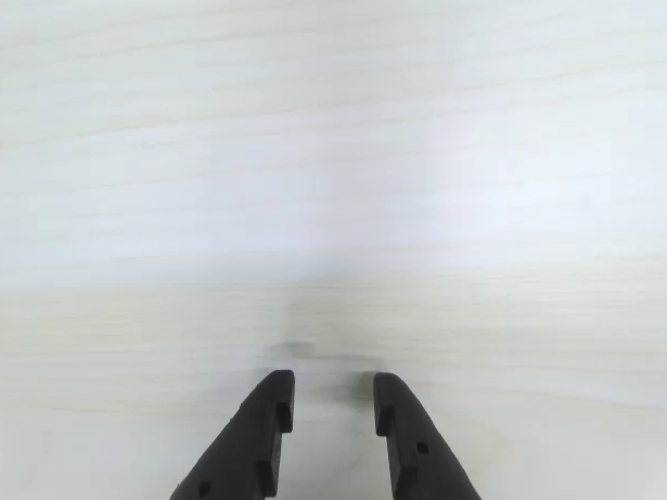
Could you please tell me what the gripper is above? The gripper is above a pale surface with a wood-like grain.
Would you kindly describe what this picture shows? The picture shows two dark gripper fingers at the bottom edge, over a pale, empty surface with faint wood grain.
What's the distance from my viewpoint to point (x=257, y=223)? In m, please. approx. 0.134 metres
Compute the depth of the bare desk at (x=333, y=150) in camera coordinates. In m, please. approx. 0.134 metres
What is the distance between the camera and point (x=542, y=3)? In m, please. approx. 0.131 metres
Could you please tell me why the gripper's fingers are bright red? They're actually black or dark grey.
